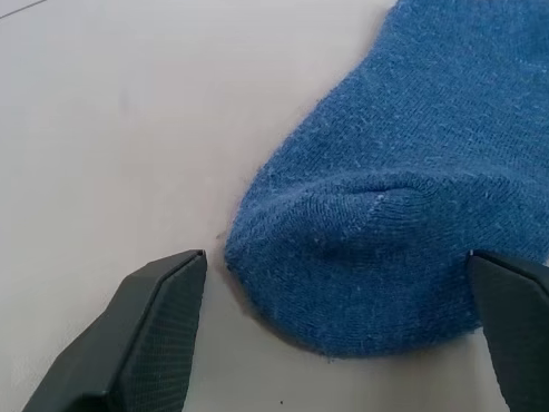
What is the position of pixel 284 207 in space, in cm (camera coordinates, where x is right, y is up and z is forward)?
(0.2, -0.1, 9.7)

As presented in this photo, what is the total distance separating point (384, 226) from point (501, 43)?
0.108 metres

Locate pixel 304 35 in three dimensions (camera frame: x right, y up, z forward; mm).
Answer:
(11, 60, 158)

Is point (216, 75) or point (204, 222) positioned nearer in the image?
point (204, 222)

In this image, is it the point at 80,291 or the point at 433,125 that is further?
the point at 433,125

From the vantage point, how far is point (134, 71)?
0.462 ft

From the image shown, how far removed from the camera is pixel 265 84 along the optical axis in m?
0.140

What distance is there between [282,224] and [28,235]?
59 millimetres

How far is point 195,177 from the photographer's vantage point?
4.56 inches

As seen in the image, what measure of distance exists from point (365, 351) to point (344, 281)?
0.61 inches

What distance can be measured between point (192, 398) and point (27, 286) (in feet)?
0.143

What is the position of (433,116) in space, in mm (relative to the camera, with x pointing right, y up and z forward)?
(48, 27, 132)

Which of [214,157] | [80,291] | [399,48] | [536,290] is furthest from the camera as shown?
[399,48]

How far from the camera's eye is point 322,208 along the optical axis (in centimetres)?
9.3

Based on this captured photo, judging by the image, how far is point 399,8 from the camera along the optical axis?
0.160 meters

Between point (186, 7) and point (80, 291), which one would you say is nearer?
point (80, 291)

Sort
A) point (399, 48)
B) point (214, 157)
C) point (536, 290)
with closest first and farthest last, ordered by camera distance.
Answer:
point (536, 290) < point (214, 157) < point (399, 48)

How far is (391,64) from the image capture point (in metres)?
0.144

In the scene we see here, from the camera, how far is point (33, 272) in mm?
98

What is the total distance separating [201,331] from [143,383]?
3.0 cm

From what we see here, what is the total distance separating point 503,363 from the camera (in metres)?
0.082

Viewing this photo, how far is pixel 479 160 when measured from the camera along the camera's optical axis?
122mm
